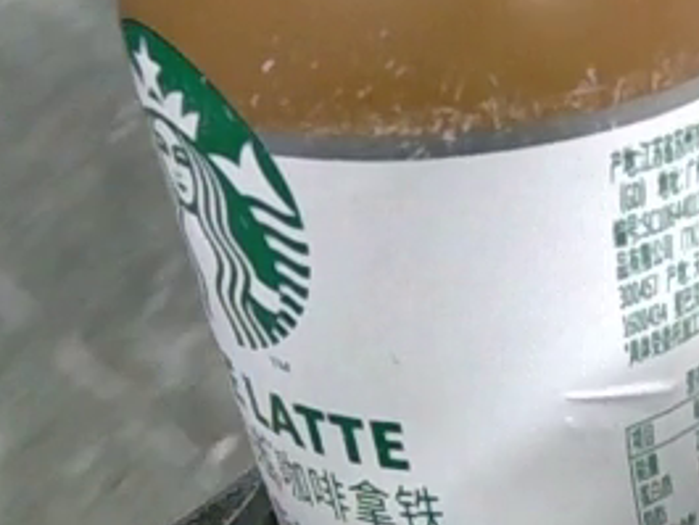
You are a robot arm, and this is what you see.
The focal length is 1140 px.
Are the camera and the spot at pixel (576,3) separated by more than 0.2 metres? Nope
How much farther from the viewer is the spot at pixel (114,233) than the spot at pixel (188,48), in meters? Approximately 0.340 metres
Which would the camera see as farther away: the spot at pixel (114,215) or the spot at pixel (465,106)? The spot at pixel (114,215)
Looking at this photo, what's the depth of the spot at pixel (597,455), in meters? Approximately 0.087 metres
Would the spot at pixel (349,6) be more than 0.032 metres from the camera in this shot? Yep
